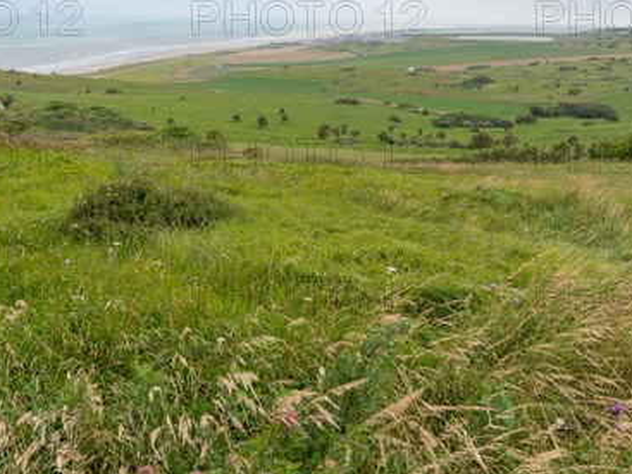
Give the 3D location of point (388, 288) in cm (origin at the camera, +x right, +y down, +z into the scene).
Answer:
(69, 48, 564)

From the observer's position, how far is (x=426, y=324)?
17.4ft

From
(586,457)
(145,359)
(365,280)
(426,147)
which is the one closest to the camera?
(586,457)

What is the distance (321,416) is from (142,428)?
1058 millimetres

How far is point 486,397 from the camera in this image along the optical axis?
396cm

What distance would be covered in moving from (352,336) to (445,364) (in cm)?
70

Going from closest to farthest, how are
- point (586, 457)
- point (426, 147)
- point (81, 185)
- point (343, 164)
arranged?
point (586, 457)
point (81, 185)
point (343, 164)
point (426, 147)

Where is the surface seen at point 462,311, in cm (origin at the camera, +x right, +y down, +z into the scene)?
(139, 70, 563)

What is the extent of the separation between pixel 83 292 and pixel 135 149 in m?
19.2

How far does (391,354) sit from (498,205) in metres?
8.59

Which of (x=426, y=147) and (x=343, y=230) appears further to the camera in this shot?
(x=426, y=147)

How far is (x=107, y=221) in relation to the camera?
7.69m

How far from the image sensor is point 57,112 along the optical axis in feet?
215

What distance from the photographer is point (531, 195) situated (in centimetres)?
1280

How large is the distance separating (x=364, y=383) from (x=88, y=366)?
2.00 m

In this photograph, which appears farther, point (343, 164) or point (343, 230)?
point (343, 164)

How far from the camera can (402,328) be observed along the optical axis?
14.8 feet

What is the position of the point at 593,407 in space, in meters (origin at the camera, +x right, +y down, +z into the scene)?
(1.97, 1.21, 4.19)

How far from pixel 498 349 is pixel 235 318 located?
215 centimetres

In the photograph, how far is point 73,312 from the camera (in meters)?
4.80

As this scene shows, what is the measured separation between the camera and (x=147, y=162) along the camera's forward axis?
577 inches

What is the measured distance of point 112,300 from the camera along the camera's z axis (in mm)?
4955

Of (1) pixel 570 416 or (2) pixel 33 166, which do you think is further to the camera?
(2) pixel 33 166
